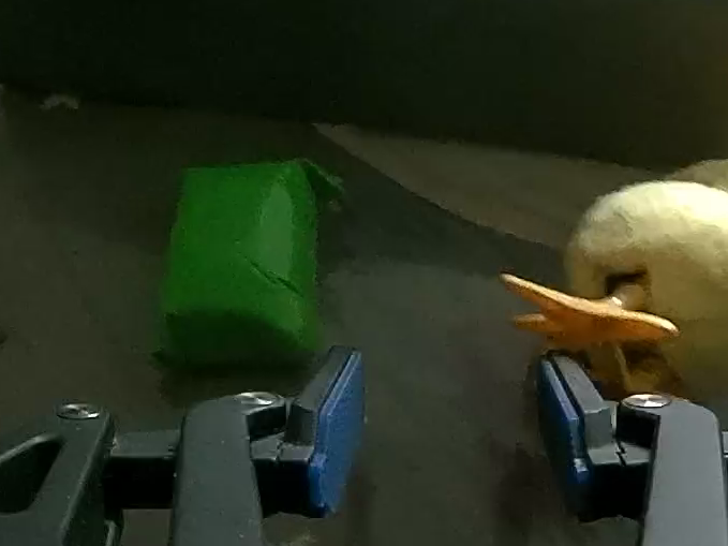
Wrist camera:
### Does the right side of the frame lie nearer to the green packet located at (241, 250) than the left side does?
no

### After a pan to centre the green packet located at (241, 250) that stops halfway, on which side of centre does the green packet located at (241, 250) remain, right or left?
left

